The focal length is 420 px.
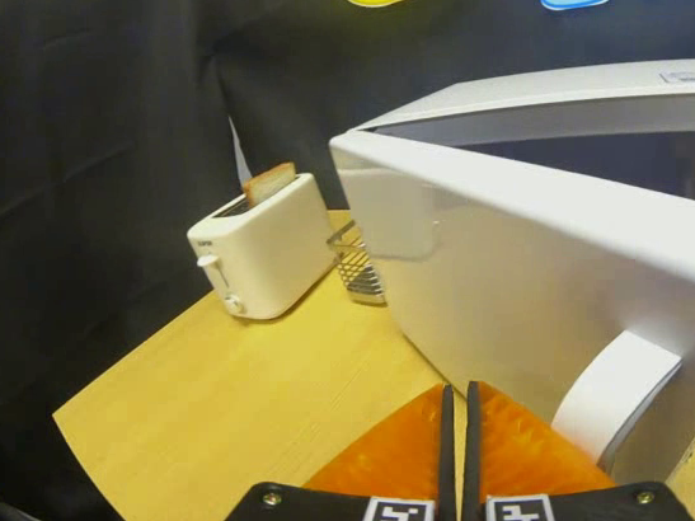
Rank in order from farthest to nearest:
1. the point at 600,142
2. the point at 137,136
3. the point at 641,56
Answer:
the point at 137,136
the point at 641,56
the point at 600,142

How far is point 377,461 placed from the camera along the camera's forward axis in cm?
9.8

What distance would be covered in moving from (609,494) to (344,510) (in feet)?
0.180

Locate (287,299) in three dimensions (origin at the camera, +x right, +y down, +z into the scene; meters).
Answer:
(-0.089, 0.064, 0.603)

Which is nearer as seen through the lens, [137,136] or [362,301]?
[362,301]

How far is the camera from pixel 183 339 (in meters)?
0.660

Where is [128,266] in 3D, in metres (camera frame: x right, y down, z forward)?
(-0.549, 0.029, 0.931)

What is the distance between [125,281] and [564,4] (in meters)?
1.097

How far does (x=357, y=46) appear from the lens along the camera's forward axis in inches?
27.94

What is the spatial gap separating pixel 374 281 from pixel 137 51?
2.941ft

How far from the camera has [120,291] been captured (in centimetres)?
91.7

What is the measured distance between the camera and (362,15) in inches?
26.13

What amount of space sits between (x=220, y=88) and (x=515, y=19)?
0.811 m

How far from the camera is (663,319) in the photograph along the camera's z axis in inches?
3.49

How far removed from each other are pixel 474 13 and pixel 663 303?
0.653 meters

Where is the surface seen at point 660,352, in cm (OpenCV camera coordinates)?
(8.6, 3.4, 9.2)

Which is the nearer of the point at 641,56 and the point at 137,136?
the point at 641,56

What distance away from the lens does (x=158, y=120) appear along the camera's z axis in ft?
3.031

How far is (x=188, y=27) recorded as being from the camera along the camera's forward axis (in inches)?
35.47

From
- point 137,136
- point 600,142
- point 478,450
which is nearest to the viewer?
point 478,450

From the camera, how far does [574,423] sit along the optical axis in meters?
0.101

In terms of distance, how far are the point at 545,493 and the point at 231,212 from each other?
572 mm

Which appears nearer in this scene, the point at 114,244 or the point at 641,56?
the point at 641,56
